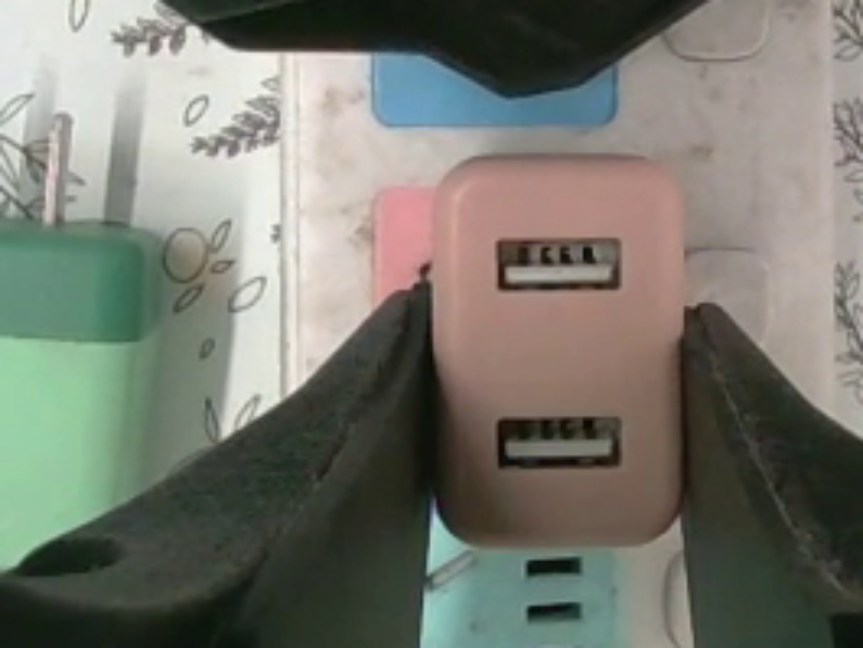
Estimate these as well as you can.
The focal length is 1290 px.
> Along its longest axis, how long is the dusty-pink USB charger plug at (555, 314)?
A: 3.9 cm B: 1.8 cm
A
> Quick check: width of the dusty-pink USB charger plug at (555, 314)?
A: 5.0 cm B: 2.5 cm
B
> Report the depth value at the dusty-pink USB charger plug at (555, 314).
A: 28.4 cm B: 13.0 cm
B
